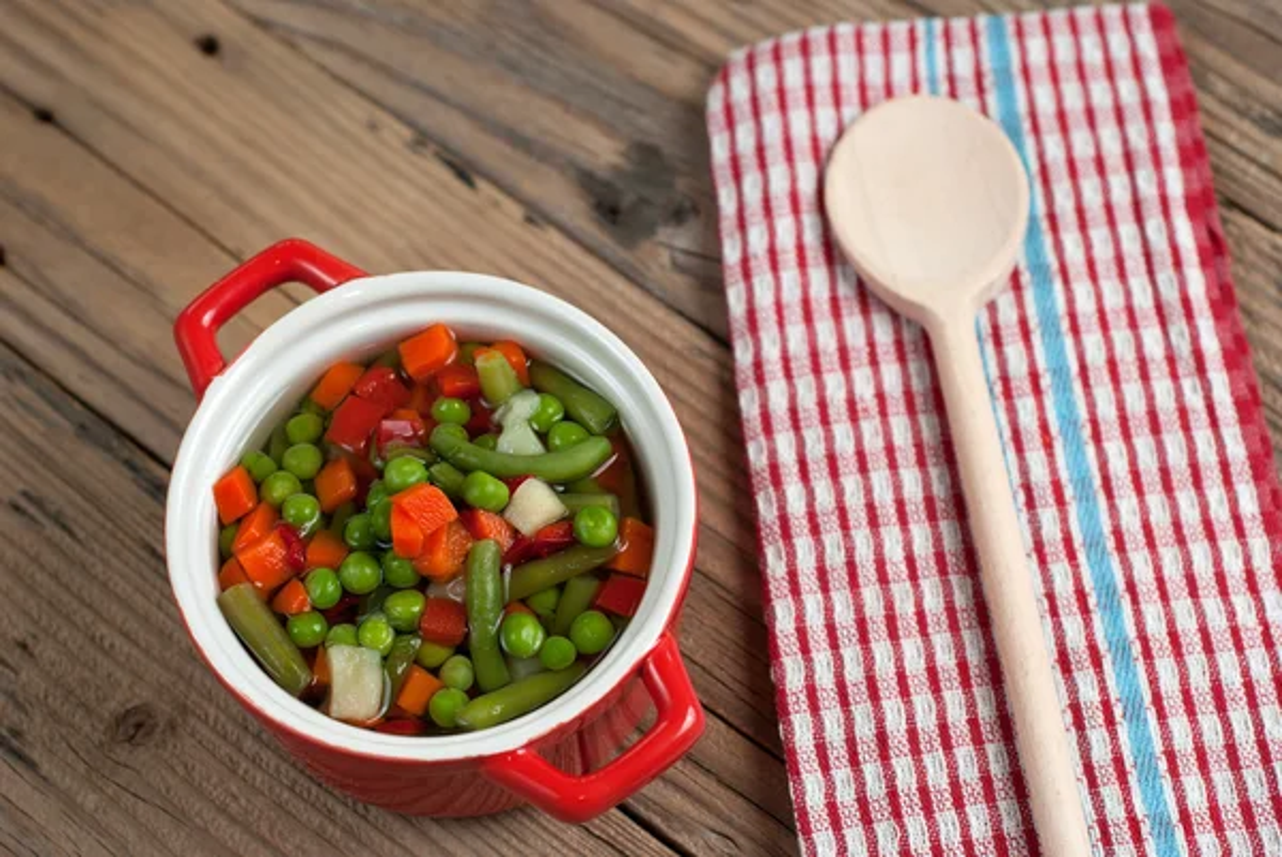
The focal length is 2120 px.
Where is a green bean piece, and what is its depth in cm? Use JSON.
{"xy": [524, 464], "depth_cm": 46.5}
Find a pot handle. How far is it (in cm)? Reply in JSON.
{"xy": [627, 764], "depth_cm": 42.2}
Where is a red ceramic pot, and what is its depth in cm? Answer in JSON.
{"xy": [362, 334], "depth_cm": 47.0}
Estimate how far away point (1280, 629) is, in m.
0.495
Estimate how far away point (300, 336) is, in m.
0.465
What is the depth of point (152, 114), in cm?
56.6
